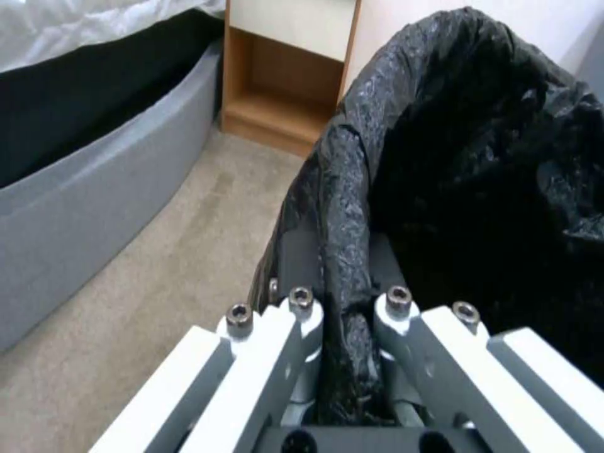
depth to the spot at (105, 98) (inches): 23.1
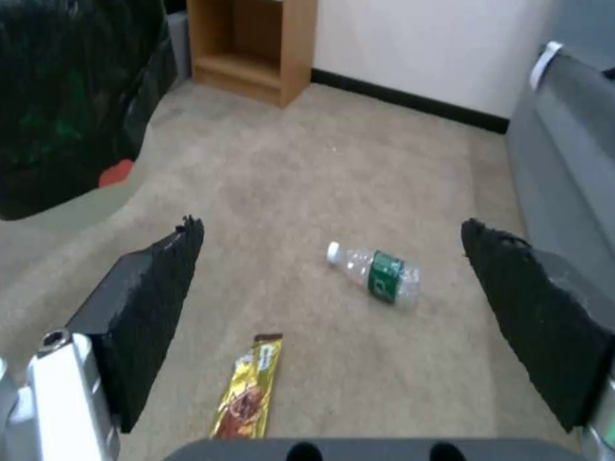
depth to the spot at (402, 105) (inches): 53.7
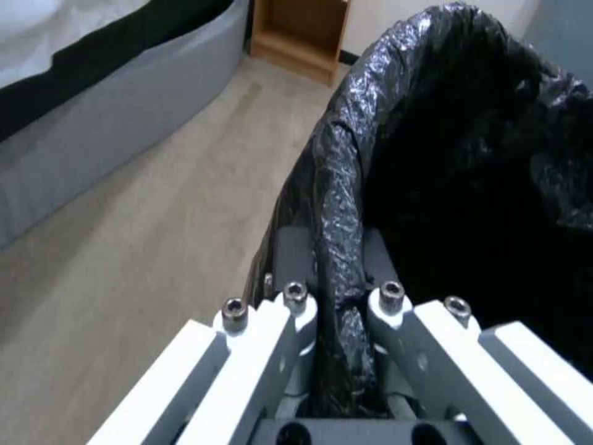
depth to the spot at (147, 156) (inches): 32.3
